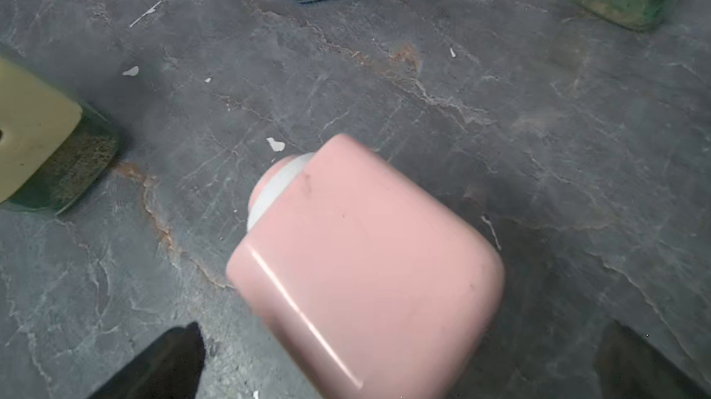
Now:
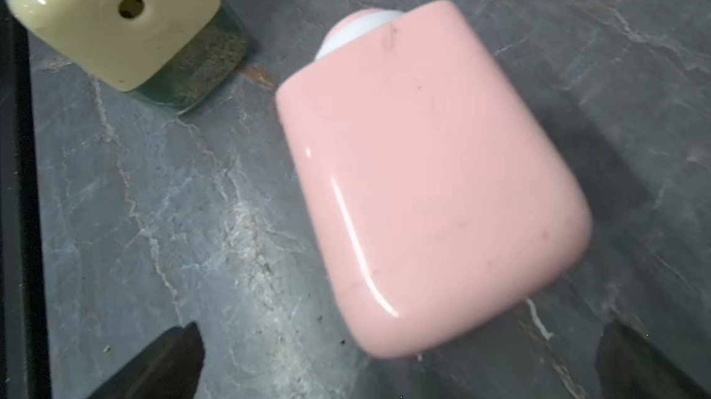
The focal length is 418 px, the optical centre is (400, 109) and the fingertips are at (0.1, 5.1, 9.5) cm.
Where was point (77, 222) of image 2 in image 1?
out of view
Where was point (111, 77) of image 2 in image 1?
out of view
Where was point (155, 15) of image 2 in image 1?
[14, 138]
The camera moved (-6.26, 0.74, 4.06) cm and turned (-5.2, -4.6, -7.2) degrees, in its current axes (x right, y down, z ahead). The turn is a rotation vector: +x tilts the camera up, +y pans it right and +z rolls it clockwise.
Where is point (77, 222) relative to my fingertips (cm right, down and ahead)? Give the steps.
In image 1: out of view, so can't triangulate
Estimated depth ≈ 18.6 cm
Right of the camera ≈ -14.4 cm
Down from the camera ≈ 4.7 cm
Offset = (right, down, depth) − fingertips = (-14.4, 4.7, 18.6) − (0.1, 5.1, 9.5) = (-14.5, -0.4, 9.1) cm
If I closed now, would that point be between the fingertips? no
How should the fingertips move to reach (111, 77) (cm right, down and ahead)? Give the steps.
In image 1: out of view, so can't triangulate
Estimated depth ≈ 15.8 cm
Right of the camera = (x − centre x) × depth ÷ focal length = (111 − 400) × 15.8 ÷ 418 = -10.9 cm
Down from the camera = (y − centre y) × depth ÷ focal length = (77 − 109) × 15.8 ÷ 418 = -1.2 cm
Offset = (right, down, depth) − fingertips = (-10.9, -1.2, 15.8) − (0.1, 5.1, 9.5) = (-11.0, -6.3, 6.3) cm
If I closed now, would that point be between the fingertips? no
